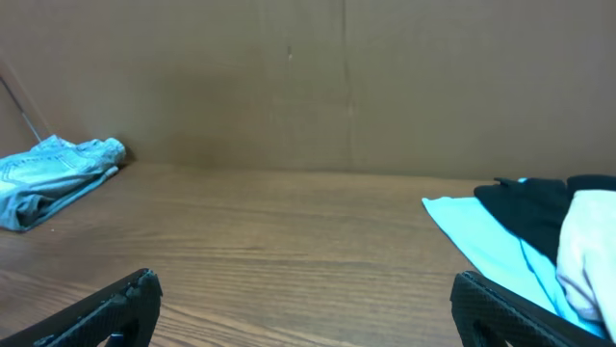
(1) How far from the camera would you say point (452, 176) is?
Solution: 0.60 meters
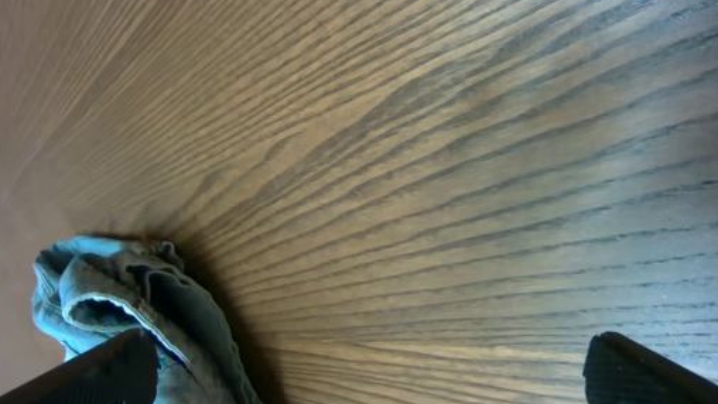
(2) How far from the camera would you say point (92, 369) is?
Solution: 0.08 meters
